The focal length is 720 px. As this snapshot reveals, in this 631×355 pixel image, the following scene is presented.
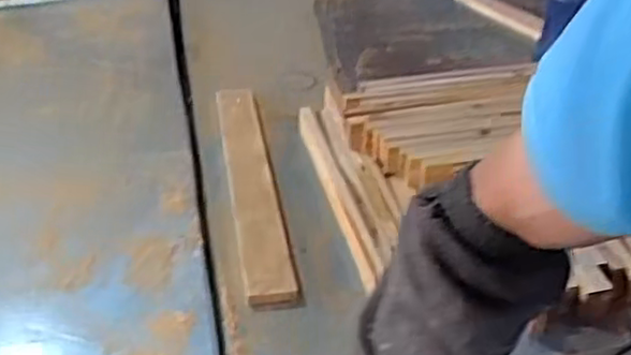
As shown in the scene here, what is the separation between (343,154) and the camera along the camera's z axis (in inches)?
46.52

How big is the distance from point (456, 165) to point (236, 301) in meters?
0.380

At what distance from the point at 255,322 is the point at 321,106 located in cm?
49.1

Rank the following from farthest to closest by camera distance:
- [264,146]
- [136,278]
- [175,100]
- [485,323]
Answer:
[175,100], [264,146], [136,278], [485,323]

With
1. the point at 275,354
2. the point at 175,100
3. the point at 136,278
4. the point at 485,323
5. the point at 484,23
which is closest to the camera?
the point at 485,323

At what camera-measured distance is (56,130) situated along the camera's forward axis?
1.301 metres

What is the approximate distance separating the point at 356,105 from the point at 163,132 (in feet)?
1.147

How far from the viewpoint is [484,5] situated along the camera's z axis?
1.713 m

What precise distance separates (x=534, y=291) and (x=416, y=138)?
2.197ft

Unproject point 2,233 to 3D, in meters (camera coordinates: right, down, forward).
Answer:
(-0.465, 0.083, 1.039)

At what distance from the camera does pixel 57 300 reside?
37.36 inches

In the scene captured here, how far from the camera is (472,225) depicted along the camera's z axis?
0.451 meters

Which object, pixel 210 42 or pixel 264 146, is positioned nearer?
pixel 264 146

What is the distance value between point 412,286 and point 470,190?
2.83 inches

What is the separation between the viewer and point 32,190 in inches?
44.79

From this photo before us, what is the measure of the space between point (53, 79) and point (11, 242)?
50.6cm

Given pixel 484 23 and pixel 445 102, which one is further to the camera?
pixel 484 23

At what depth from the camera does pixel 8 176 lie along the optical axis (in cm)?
117.6

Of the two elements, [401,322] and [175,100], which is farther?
[175,100]

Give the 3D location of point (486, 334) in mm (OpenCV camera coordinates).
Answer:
(106, 98, 459)

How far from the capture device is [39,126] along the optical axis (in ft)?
4.304

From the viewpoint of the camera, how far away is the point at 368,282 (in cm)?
98.8

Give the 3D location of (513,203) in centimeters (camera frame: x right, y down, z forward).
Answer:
(11.2, 1.5, 42.2)
